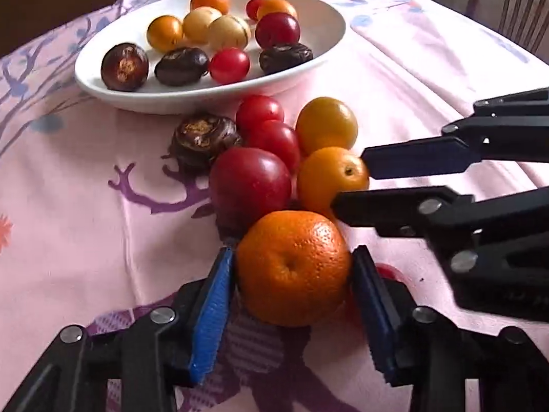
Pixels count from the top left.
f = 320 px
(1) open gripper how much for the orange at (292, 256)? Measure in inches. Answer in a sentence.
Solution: The orange at (292, 256) has a width of 1.6 inches.
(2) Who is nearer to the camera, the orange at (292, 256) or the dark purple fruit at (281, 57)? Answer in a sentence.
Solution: The orange at (292, 256) and the dark purple fruit at (281, 57) differ in depth, and the closer of them is the orange.
